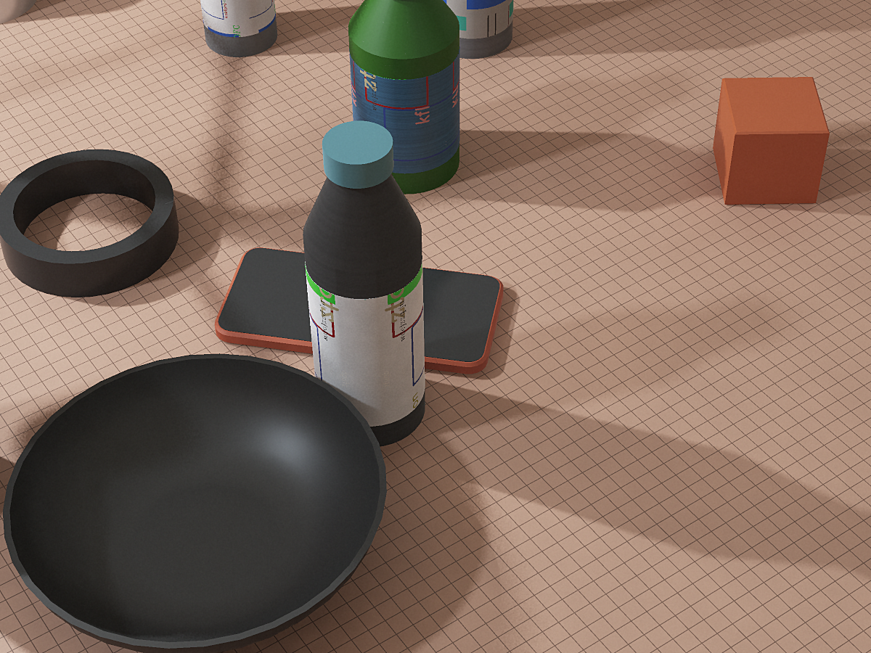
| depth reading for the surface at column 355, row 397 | 0.774 m |
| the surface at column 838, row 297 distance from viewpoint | 0.870 m |
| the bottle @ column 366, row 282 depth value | 0.723 m |
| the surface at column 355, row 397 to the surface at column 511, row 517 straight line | 0.092 m |
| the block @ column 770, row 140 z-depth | 0.892 m |
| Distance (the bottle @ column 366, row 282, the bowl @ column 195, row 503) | 0.138 m |
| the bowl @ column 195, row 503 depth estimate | 0.769 m |
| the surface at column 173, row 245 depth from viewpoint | 0.900 m |
